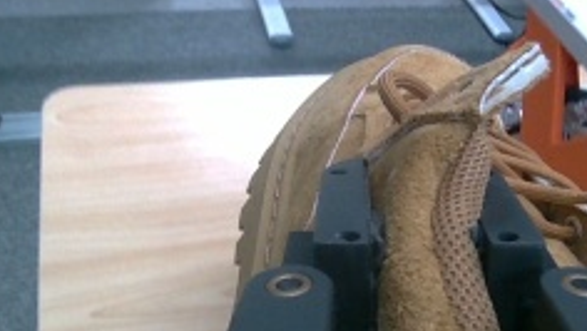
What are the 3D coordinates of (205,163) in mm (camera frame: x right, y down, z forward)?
(-63, -1, 411)

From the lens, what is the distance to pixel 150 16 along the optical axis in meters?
1.578

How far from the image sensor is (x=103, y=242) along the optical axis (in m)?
0.357

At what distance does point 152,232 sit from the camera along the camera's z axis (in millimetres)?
365

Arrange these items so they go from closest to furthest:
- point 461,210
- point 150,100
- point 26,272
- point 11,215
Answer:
point 461,210, point 150,100, point 26,272, point 11,215

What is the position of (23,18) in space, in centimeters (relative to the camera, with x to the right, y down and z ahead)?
(-67.0, -36.4, 149.7)

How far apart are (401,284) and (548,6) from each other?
0.905 ft

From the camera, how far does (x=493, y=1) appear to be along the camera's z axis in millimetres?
1925

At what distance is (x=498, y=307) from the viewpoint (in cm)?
8.1

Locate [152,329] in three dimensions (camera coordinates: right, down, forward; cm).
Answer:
(-8.0, 9.6, 32.0)

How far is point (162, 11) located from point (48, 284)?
137.8 cm

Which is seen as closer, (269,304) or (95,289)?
(269,304)

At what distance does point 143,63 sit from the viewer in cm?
144.3

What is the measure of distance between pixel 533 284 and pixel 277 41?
1519mm

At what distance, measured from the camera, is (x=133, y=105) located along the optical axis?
443mm

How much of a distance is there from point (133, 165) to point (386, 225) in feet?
1.101

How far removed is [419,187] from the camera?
0.308ft

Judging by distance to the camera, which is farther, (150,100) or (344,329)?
(150,100)

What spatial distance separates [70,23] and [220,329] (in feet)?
4.503

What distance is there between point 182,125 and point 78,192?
93 millimetres

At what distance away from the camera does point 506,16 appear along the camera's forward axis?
1863 mm

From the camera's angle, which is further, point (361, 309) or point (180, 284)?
point (180, 284)

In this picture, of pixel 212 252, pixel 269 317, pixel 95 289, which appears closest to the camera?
pixel 269 317
